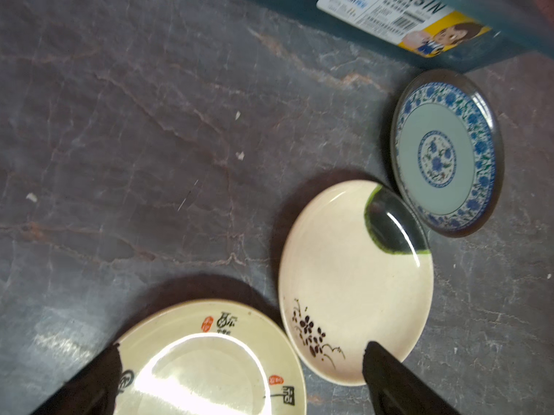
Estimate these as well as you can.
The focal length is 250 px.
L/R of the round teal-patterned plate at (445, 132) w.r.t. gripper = right
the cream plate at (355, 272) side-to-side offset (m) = right 0.101
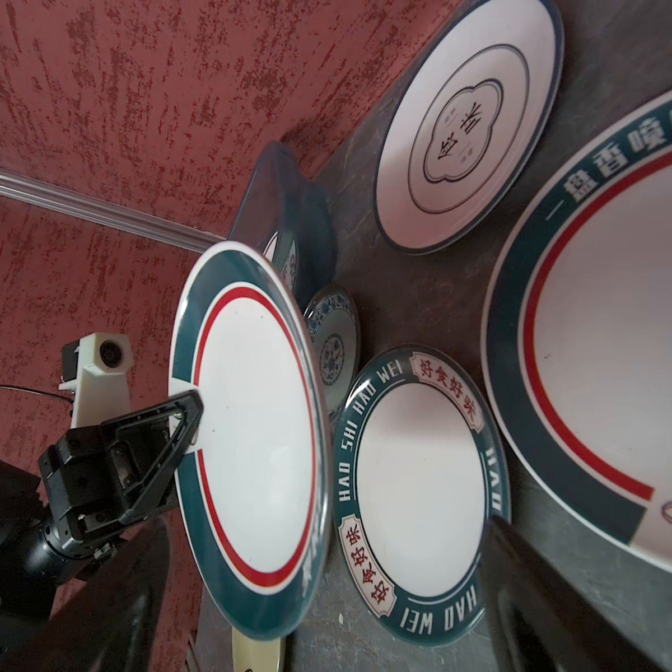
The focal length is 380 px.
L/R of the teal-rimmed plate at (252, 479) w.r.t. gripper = left
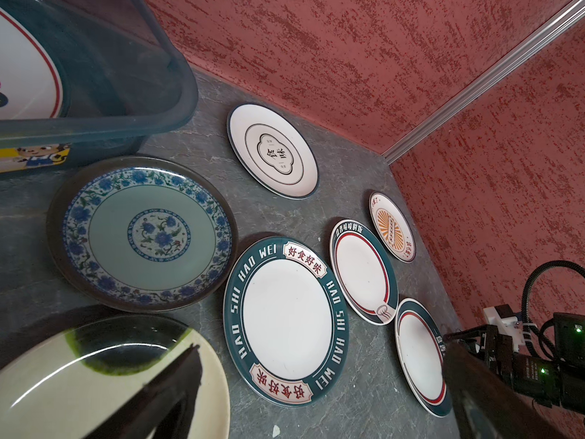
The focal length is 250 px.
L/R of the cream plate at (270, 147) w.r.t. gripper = left
